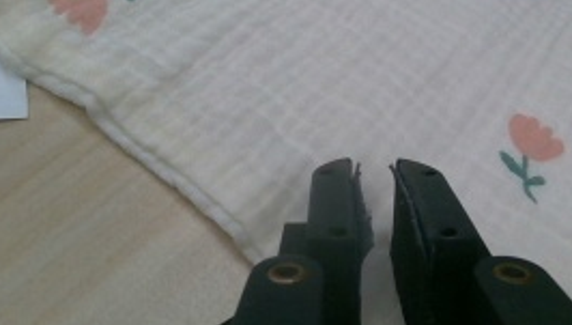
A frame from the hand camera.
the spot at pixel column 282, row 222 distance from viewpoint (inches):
5
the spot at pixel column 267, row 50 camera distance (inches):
6
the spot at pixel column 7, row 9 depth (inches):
6
